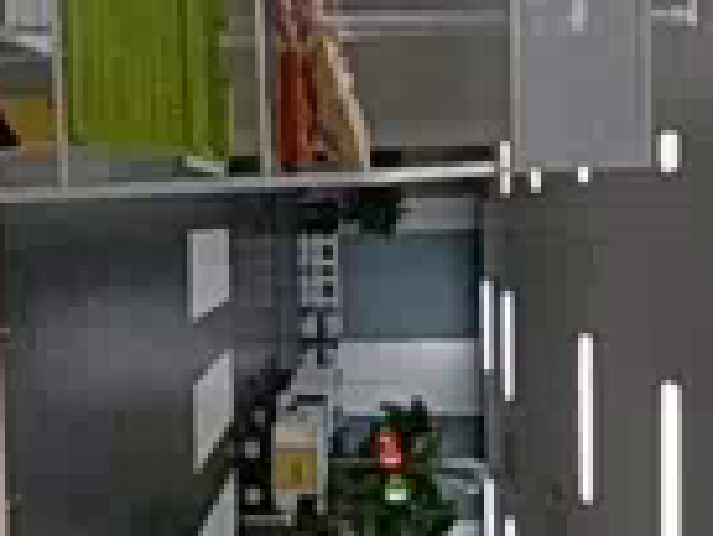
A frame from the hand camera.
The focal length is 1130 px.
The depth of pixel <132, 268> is 507.9 cm.
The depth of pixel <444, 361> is 903.2 cm.
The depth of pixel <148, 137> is 149.5 cm.
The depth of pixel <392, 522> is 885.6 cm.
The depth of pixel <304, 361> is 903.4 cm.
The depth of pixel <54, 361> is 371.9 cm.
